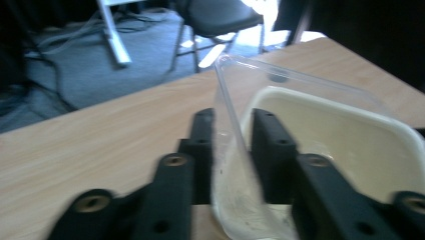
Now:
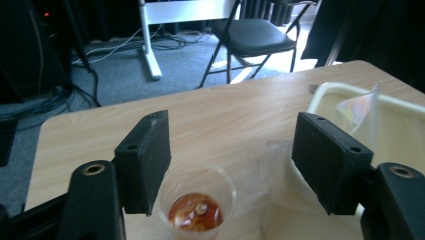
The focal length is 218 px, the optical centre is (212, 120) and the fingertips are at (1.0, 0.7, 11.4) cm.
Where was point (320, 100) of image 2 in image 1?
[258, 104]
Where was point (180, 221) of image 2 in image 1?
out of view
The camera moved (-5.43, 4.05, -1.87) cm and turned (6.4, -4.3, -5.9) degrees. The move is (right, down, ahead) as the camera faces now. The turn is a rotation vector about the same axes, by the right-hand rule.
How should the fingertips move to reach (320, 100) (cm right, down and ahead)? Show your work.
In image 1: (258, 104)
Lens distortion: small
Corrected for the turn = (258, 104) rotated by (-6.4, 4.3, 5.9) degrees = (276, 134)
Disparity in x = 276 - 320 = -44 px
Pixels from centre = 276 - 212 = 64 px
Depth = (focal length * move right - pixels from centre * move ahead) / disparity = (218 * (-5.43) - 64 * (-1.87)) / (-44) = (-1183.74 - (-119.68)) / (-44) = -1064.06 / (-44) = 24.2 cm
Right of the camera = (x - centre x) * depth / focal length = (320 - 212) * 24.2 / 218 = 12.0 cm
Down from the camera = (y - centre y) * depth / focal length = (100 - 120) * 24.2 / 218 = -2.2 cm
Offset = (right, down, depth) - fingertips = (12.0, -2.2, 24.2) - (1.0, 0.7, 11.4) = (11.0, -2.9, 12.8) cm
Would the fingertips close on that exact spot? no
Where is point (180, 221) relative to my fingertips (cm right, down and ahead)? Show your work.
In image 1: out of view, so can't triangulate
Depth ≈ 22.2 cm
Right of the camera = (x - centre x) * depth / focal length = (180 - 212) * 22.2 / 218 = -3.3 cm
Down from the camera = (y - centre y) * depth / focal length = (221 - 120) * 22.2 / 218 = 10.3 cm
Offset = (right, down, depth) - fingertips = (-3.3, 10.3, 22.2) - (1.0, 0.7, 11.4) = (-4.3, 9.6, 10.8) cm
Would the fingertips close on that exact spot? no
